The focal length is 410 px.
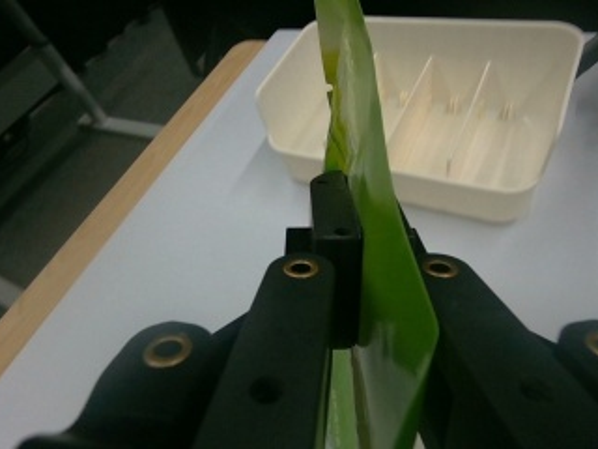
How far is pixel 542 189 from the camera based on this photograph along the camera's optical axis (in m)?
0.33

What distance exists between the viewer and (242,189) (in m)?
0.41

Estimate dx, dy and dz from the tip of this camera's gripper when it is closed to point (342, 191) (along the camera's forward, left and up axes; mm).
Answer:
(6, -2, 5)

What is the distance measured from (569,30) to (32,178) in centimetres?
190.3

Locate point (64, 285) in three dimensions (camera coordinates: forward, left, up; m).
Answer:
(0.415, 0.233, -0.061)

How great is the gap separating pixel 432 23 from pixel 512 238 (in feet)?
0.65

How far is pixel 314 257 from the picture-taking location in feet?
0.28

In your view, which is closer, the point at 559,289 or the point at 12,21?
the point at 559,289

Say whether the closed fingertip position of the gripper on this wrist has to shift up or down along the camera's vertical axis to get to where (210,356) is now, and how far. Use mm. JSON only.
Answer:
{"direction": "down", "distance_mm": 24}

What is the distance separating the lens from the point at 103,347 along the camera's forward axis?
0.34 m

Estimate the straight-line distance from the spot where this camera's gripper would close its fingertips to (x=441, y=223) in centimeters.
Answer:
25.1

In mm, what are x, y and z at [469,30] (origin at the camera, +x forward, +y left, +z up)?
(335, -145, 164)

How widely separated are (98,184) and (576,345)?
172.1cm

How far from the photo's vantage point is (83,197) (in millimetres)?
1547

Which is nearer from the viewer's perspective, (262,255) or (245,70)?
(262,255)

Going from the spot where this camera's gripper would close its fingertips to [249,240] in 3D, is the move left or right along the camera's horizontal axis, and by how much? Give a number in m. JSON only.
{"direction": "left", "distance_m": 0.055}

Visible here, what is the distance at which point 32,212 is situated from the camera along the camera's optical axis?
61.48 inches

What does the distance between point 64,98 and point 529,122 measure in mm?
2249

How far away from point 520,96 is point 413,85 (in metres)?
0.10

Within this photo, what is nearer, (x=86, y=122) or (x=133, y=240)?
(x=133, y=240)

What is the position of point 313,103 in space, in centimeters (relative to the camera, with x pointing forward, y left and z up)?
(42.8, -1.5, 12.7)

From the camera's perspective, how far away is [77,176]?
5.369 feet

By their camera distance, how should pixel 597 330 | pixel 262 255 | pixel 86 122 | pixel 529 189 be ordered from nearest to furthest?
1. pixel 597 330
2. pixel 529 189
3. pixel 262 255
4. pixel 86 122

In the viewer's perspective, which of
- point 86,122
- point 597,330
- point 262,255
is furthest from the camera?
point 86,122

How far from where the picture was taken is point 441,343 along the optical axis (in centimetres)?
6.3

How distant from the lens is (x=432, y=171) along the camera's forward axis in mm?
360

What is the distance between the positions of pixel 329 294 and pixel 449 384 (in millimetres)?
24
